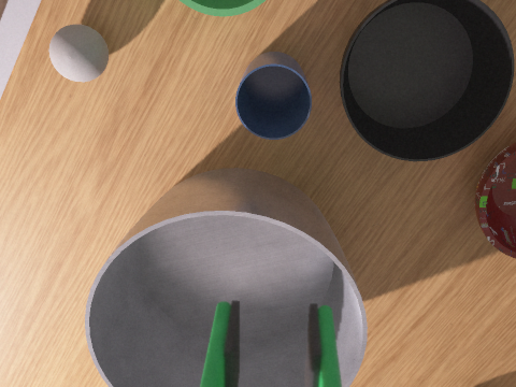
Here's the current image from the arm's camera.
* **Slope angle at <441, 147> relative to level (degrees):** 85 degrees
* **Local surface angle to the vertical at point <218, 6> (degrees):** 12 degrees
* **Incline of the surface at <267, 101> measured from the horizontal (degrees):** 0 degrees
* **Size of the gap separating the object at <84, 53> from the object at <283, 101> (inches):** 3.8 inches
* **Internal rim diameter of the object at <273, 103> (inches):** 1.9 inches
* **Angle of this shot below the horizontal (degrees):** 67 degrees
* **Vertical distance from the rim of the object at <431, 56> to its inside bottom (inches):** 1.9 inches
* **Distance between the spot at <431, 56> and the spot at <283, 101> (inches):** 4.5 inches
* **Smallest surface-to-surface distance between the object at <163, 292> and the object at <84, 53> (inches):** 3.9 inches
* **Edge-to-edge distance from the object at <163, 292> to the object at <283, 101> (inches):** 1.5 inches
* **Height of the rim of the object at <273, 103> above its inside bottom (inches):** 2.6 inches
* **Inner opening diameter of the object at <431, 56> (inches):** 4.4 inches
